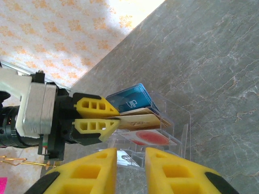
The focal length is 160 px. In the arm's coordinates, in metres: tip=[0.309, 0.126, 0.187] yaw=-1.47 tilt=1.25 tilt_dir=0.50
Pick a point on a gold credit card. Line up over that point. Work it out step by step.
Gold credit card: pixel (139, 120)
Where the gripper would land: (241, 180)
Offset right in the image ~ -0.074 m
Offset up in the image ~ 0.076 m
Image right, in the arm's axes = (cos(yaw), sin(yaw)) = (cos(-1.47), sin(-1.47)) = (0.101, -0.995)
Image up, in the arm's axes = (-sin(yaw), cos(yaw)) = (0.995, 0.101)
Move = offset right * image right + offset up * image up = -0.074 * (0.101, -0.995) + 0.076 * (0.995, 0.101) = (0.068, 0.081) m
New position = tip + move = (0.309, 0.126) + (0.068, 0.081) = (0.377, 0.207) m
Distance to move = sqrt(0.068**2 + 0.081**2) = 0.106 m
Lined up already (within 0.02 m)? 0.106 >= 0.02, so no
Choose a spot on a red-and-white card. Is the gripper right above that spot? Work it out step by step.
Red-and-white card: pixel (151, 138)
Where the gripper would land: (241, 180)
Offset right in the image ~ -0.088 m
Offset up in the image ~ 0.062 m
Image right, in the arm's axes = (cos(yaw), sin(yaw)) = (cos(-1.47), sin(-1.47)) = (0.101, -0.995)
Image up, in the arm's axes = (-sin(yaw), cos(yaw)) = (0.995, 0.101)
Move = offset right * image right + offset up * image up = -0.088 * (0.101, -0.995) + 0.062 * (0.995, 0.101) = (0.053, 0.094) m
New position = tip + move = (0.309, 0.126) + (0.053, 0.094) = (0.362, 0.220) m
Distance to move = sqrt(0.053**2 + 0.094**2) = 0.108 m
Lined up (within 0.02 m)? 0.108 >= 0.02, so no
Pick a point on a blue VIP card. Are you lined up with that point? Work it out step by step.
Blue VIP card: pixel (131, 101)
Where the gripper would land: (241, 180)
Offset right in the image ~ -0.081 m
Offset up in the image ~ 0.108 m
Image right, in the arm's axes = (cos(yaw), sin(yaw)) = (cos(-1.47), sin(-1.47)) = (0.101, -0.995)
Image up, in the arm's axes = (-sin(yaw), cos(yaw)) = (0.995, 0.101)
Move = offset right * image right + offset up * image up = -0.081 * (0.101, -0.995) + 0.108 * (0.995, 0.101) = (0.099, 0.092) m
New position = tip + move = (0.309, 0.126) + (0.099, 0.092) = (0.408, 0.218) m
Distance to move = sqrt(0.099**2 + 0.092**2) = 0.135 m
Lined up (within 0.02 m)? 0.135 >= 0.02, so no
